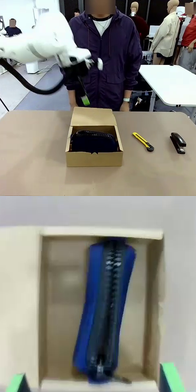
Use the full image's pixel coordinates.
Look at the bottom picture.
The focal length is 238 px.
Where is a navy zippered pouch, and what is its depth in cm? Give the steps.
Position in the image: (107, 311)
Endpoints: (90, 382), (114, 238)
Span in the image = sqrt((114 - 90)**2 + (382 - 238)**2) = 146 px
Actual span ~ 21.2 cm
Distance = focal length * actual span / span in the image = 238 * 21.2 / 146 = 34.6 cm
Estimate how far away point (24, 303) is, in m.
0.33
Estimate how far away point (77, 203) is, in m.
0.40
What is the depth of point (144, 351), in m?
0.42
